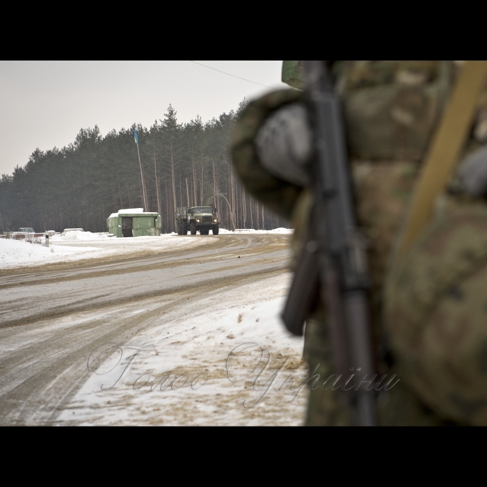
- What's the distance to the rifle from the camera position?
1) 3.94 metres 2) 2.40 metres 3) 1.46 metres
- 3)
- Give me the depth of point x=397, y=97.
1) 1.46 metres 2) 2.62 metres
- 1)
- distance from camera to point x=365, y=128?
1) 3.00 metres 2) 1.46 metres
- 2)
